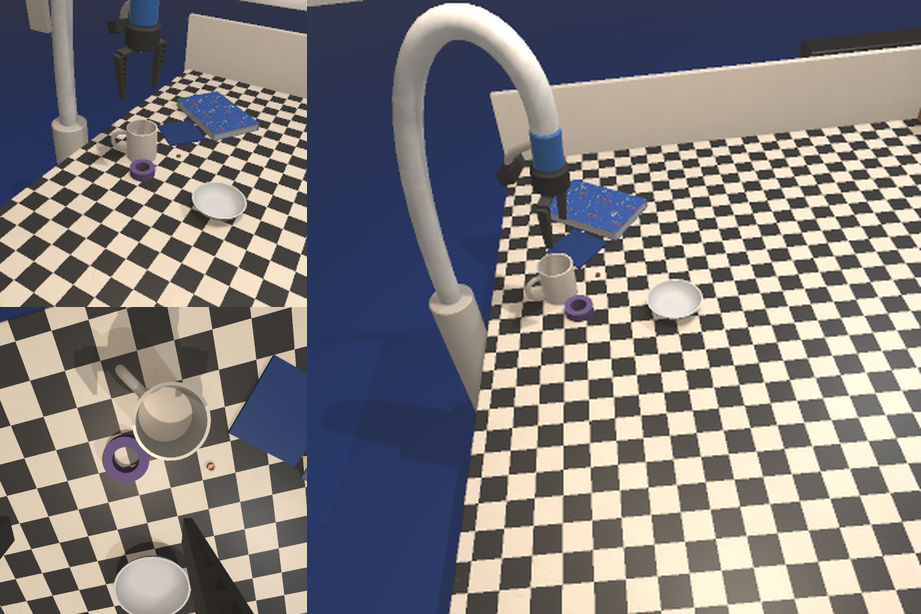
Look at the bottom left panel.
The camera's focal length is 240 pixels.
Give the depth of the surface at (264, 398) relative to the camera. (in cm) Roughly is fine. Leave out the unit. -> 28
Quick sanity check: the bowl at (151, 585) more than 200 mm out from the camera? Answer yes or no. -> yes
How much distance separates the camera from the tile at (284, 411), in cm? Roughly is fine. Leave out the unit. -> 28
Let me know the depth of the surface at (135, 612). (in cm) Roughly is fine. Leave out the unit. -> 34
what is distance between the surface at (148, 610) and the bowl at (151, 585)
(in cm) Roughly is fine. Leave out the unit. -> 3
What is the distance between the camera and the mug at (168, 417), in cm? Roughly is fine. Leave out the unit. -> 28
